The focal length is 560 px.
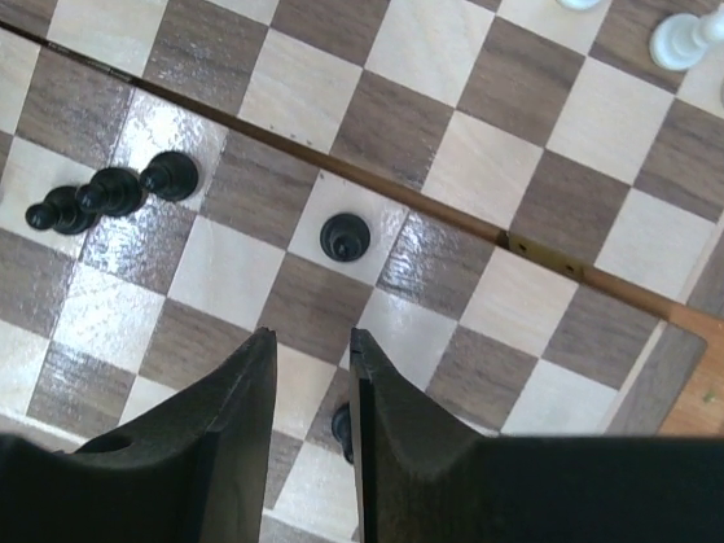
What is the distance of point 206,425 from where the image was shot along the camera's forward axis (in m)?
0.08

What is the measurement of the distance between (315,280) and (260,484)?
0.07 meters

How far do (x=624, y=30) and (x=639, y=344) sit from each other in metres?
0.10

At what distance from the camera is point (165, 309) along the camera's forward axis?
18.0 centimetres

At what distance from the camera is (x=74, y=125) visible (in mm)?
167

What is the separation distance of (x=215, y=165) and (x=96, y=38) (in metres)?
0.05

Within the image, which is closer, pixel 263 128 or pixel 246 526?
pixel 246 526

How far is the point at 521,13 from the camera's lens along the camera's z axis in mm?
168

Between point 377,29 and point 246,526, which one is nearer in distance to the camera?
point 246,526

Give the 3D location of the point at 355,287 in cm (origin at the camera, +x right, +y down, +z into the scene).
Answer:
(-0.2, 0.5, 18.2)

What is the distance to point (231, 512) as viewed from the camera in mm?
85

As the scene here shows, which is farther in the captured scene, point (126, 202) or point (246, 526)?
point (126, 202)

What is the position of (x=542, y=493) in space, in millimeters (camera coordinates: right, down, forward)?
(10, 12, 32)

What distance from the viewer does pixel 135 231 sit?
17.5 centimetres

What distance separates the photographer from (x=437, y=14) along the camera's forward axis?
0.546 ft

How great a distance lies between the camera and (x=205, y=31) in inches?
6.44

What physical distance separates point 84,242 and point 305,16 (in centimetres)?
9.9

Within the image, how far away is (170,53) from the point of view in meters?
0.16

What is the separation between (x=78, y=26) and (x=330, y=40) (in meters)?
0.08

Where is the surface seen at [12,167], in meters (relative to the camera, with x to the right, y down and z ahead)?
(-0.110, -0.033, 0.168)

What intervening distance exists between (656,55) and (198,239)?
0.493 feet
